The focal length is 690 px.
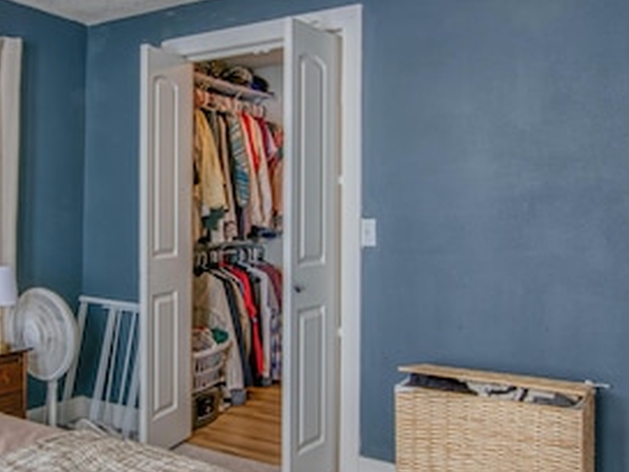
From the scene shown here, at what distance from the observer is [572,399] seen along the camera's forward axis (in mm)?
2793

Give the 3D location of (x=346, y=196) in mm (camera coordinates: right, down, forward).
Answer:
(126, -185, 3392)

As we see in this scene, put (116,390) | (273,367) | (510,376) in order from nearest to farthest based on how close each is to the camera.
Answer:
(510,376)
(116,390)
(273,367)

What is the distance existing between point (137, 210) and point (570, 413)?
2393mm

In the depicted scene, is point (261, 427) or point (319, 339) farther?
point (261, 427)

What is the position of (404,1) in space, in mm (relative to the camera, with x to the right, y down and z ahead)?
(375, -1064, 3300)

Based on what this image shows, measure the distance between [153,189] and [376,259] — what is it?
1.17m

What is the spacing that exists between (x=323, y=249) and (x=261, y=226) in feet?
5.27

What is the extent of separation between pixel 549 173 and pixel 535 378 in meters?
0.82

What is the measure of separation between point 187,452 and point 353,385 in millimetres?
1008

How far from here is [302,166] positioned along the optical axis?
10.3 feet

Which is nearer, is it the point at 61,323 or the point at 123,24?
the point at 61,323

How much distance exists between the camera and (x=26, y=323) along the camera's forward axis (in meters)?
3.23

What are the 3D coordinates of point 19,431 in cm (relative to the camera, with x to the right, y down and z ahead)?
(-85, 57, 188)

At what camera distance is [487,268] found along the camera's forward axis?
10.4 feet

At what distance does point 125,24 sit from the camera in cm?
397

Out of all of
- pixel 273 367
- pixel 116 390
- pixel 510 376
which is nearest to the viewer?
pixel 510 376

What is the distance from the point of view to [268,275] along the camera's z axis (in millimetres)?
5024

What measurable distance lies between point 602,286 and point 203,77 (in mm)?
2541

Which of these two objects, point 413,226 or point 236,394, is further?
point 236,394

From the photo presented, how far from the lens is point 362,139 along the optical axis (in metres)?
3.38

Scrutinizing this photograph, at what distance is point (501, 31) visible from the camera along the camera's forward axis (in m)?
3.14

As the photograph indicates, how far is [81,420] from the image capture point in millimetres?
3864
